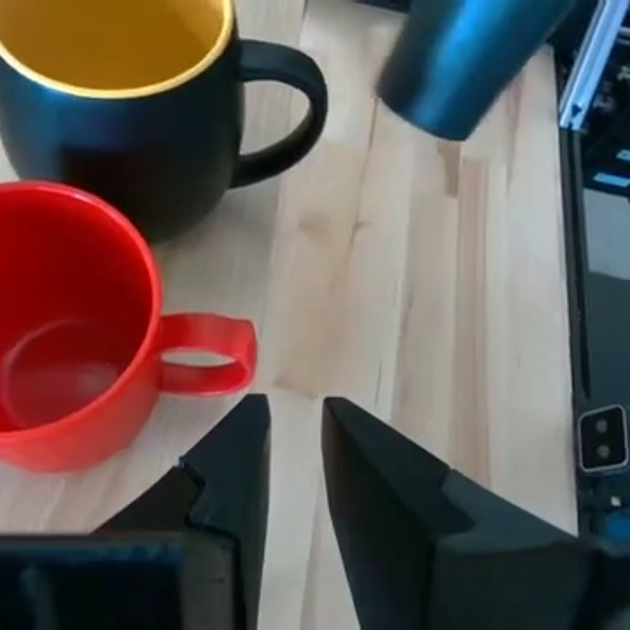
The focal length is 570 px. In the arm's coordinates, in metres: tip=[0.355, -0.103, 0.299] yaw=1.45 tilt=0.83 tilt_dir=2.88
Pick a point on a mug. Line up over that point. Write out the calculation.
Mug: pixel (142, 98)
Spot straight below the gripper: (193, 552)
Gap right in the picture ≈ -0.040 m
Gap up in the picture ≈ 0.115 m
Picture right, in the arm's axes = (cos(yaw), sin(yaw)) = (cos(1.45), sin(1.45)) = (0.121, 0.993)
Picture up, in the arm's axes = (-sin(yaw), cos(yaw)) = (-0.993, 0.121)
Move = gap right × picture right + gap up × picture up = -0.040 × (0.121, 0.993) + 0.115 × (-0.993, 0.121) = (-0.119, -0.026) m
New position = tip + move = (0.355, -0.103) + (-0.119, -0.026) = (0.236, -0.129) m
Length of the move = √((-0.119)² + (-0.026)²) = 0.122 m
Lined up to begin with (within 0.02 m)? 0.122 ≥ 0.02, so no
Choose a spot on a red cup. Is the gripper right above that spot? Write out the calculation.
Red cup: pixel (18, 329)
Spot straight below the gripper: (193, 552)
Gap right in the picture ≈ -0.092 m
Gap up in the picture ≈ 0.075 m
Picture right, in the arm's axes = (cos(yaw), sin(yaw)) = (cos(1.45), sin(1.45)) = (0.121, 0.993)
Picture up, in the arm's axes = (-sin(yaw), cos(yaw)) = (-0.993, 0.121)
Move = gap right × picture right + gap up × picture up = -0.092 × (0.121, 0.993) + 0.075 × (-0.993, 0.121) = (-0.086, -0.082) m
New position = tip + move = (0.355, -0.103) + (-0.086, -0.082) = (0.269, -0.185) m
Length of the move = √((-0.086)² + (-0.082)²) = 0.119 m
Lined up (within 0.02 m)? 0.119 ≥ 0.02, so no
